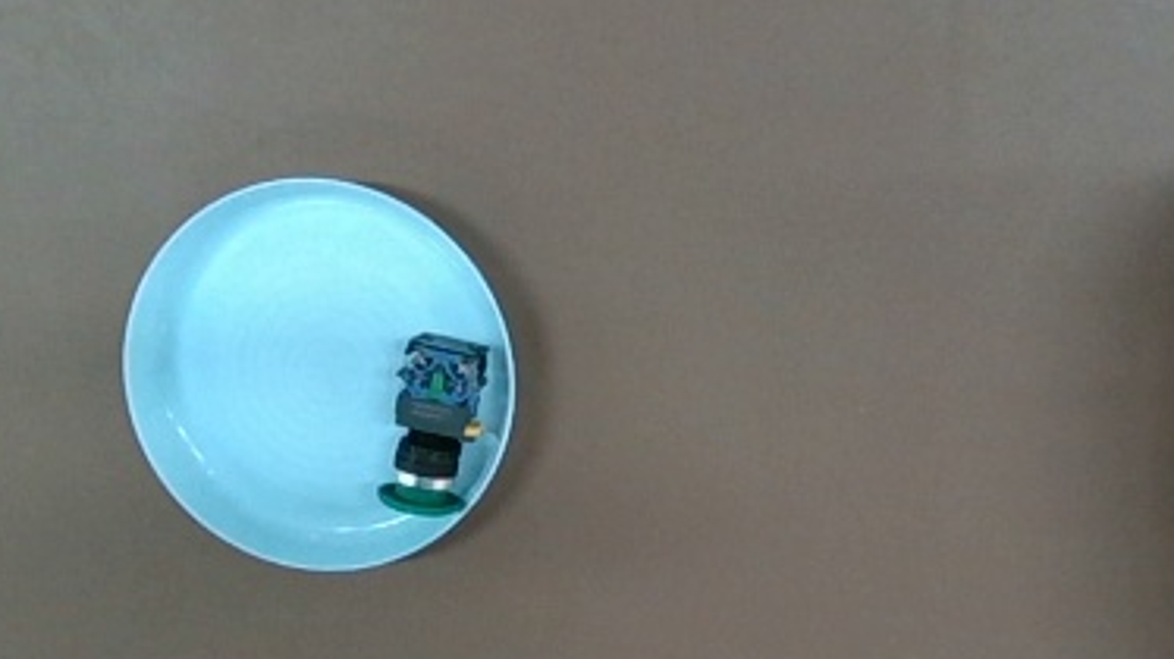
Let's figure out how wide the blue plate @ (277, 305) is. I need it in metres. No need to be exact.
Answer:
Around 0.18 m
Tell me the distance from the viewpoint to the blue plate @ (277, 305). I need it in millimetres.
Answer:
Around 572 mm
